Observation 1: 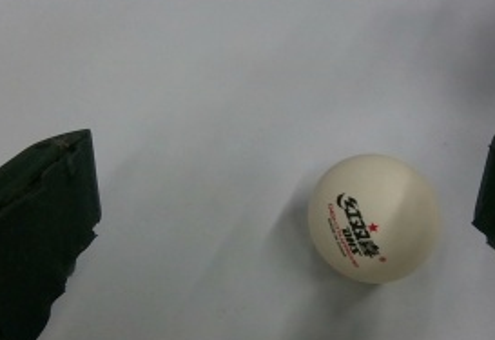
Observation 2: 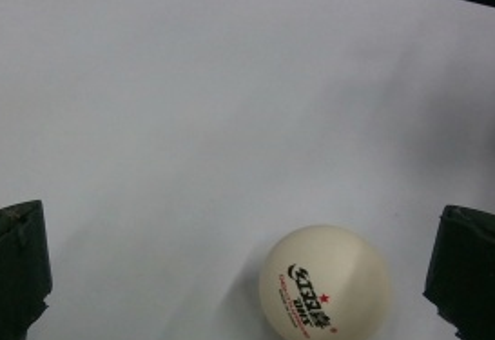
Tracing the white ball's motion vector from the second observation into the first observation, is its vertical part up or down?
up
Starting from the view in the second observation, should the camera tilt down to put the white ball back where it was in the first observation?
yes
